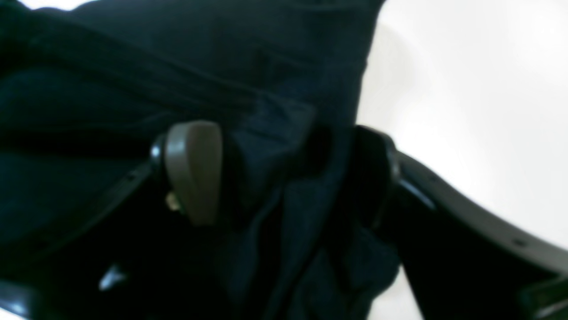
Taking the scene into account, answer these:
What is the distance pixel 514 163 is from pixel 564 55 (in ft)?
0.193

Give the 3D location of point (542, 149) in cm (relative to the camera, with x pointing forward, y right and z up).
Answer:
(11.7, 12.6, 0.5)

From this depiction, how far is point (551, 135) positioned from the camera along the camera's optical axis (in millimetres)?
116

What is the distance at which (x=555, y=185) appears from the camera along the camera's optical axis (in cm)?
11.5

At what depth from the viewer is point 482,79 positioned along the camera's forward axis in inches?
4.76

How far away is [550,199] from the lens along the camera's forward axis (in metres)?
0.116

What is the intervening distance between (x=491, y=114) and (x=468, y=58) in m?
0.030

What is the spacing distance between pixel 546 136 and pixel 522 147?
1.2cm

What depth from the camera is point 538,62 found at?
0.118 metres

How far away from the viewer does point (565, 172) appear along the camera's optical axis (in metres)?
0.115

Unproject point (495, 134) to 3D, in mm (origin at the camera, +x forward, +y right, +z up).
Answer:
(120, 104, 13)

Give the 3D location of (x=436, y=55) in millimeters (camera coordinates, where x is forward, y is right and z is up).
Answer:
(124, 78, 54)

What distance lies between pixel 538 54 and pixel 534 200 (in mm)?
72

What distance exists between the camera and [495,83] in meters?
0.120

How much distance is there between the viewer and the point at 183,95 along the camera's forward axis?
0.117 metres

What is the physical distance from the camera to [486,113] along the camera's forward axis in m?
0.120
